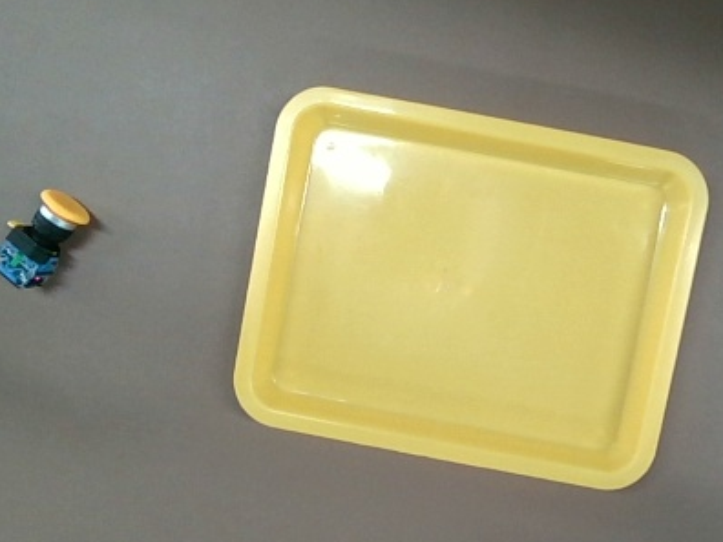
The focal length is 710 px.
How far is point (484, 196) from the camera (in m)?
0.565
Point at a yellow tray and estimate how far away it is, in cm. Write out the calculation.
Location: (470, 280)
Edges: (256, 249), (680, 328)
Size in the image = √((680 - 256)² + (328 - 249)²) = 431 px
True size ≈ 33.6 cm
Depth = focal length · true size / size in the image = 710 · 33.6 / 431 = 55.4 cm
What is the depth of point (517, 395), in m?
0.576
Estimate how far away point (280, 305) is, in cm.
56.7
